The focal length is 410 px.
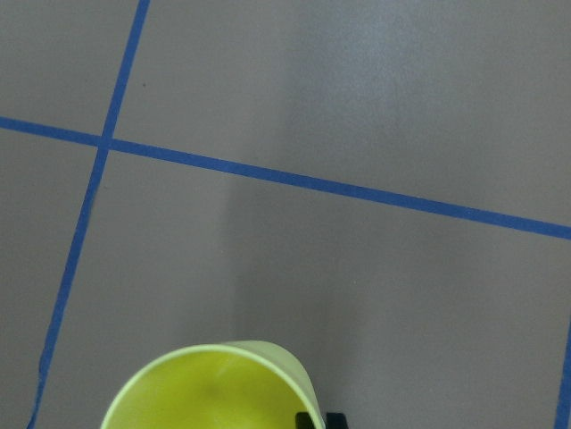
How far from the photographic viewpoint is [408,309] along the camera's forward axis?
0.32 metres

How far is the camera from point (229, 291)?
12.98 inches

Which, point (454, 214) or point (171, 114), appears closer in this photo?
point (454, 214)

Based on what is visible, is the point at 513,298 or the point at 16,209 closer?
the point at 513,298

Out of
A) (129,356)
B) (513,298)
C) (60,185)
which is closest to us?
(513,298)

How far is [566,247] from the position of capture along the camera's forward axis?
0.31 meters

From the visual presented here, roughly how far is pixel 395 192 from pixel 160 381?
0.22m

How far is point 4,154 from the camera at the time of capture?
362 millimetres

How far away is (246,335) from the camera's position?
1.062 ft

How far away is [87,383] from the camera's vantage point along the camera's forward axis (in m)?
0.33

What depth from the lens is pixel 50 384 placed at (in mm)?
336

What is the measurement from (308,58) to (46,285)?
0.952 feet

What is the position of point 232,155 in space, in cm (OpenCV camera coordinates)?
(-4.4, -4.7, 34.1)

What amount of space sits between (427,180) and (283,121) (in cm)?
12.5

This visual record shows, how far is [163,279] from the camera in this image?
336 millimetres

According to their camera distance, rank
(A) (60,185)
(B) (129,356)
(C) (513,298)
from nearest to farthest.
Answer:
(C) (513,298)
(B) (129,356)
(A) (60,185)

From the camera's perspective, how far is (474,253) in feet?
1.03

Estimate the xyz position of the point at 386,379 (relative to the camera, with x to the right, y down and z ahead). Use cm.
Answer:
(7.6, 12.6, 31.1)

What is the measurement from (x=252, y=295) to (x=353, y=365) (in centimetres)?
9.4

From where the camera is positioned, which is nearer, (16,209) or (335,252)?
(335,252)

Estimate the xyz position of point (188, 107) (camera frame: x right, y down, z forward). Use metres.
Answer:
(-0.082, -0.089, 0.349)

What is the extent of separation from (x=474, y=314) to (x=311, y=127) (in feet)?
0.63

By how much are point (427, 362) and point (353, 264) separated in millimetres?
90
